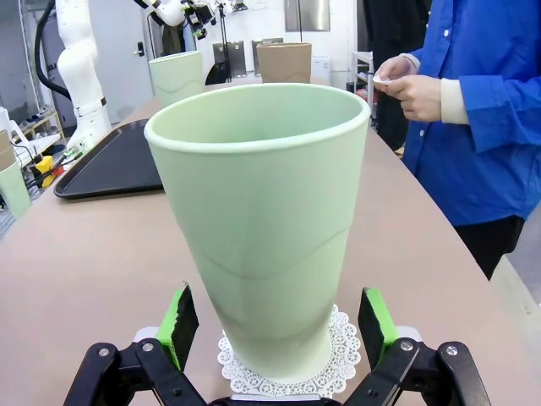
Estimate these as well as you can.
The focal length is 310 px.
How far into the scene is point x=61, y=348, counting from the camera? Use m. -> 0.195 m
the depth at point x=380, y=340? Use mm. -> 100 mm
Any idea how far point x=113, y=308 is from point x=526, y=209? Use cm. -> 62.1 cm
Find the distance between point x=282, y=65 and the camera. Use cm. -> 41.6 cm
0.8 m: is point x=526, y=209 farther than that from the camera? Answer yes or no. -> No
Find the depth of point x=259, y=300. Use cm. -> 12.2 cm
